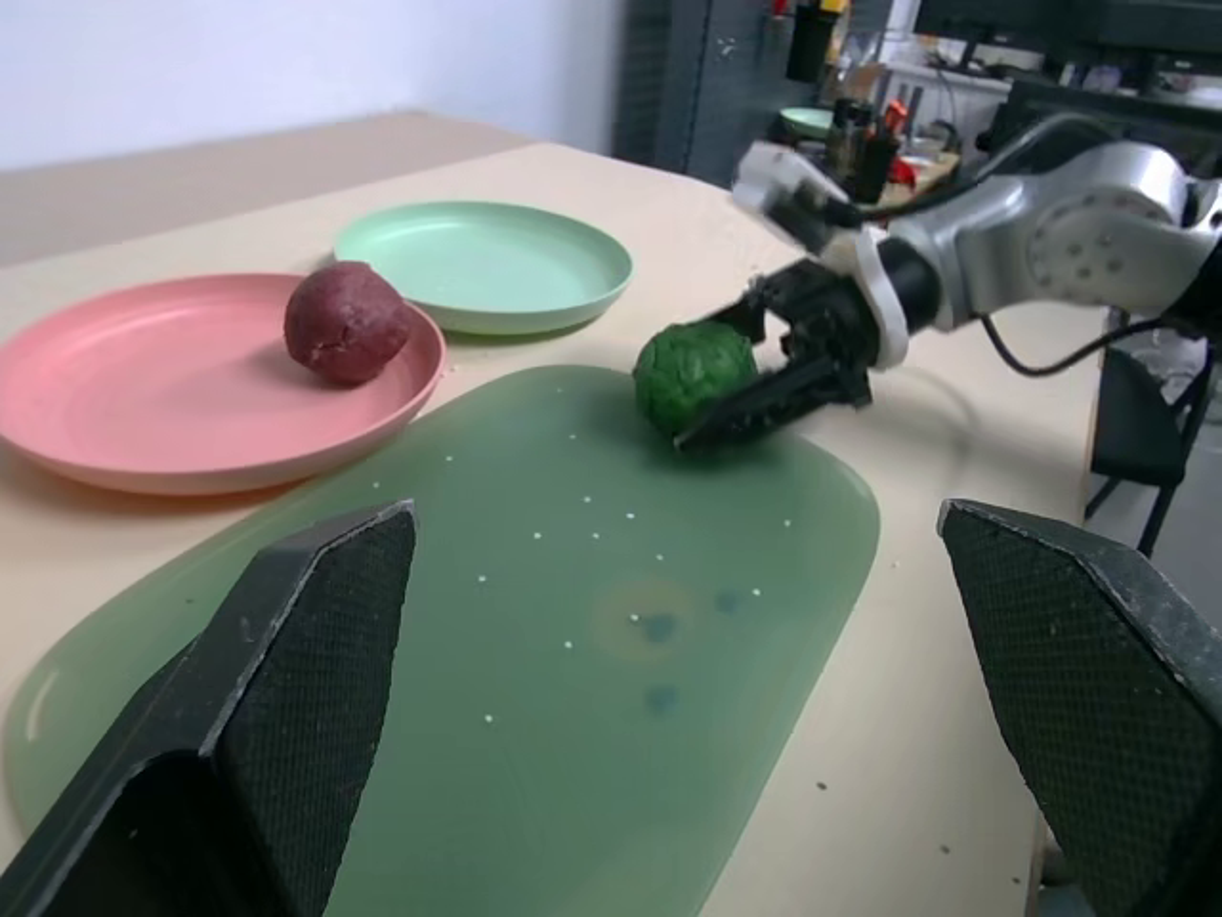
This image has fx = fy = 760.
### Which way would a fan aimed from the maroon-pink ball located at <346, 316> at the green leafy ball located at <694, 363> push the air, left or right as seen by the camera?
right

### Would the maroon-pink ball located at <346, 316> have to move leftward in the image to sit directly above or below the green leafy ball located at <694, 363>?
no

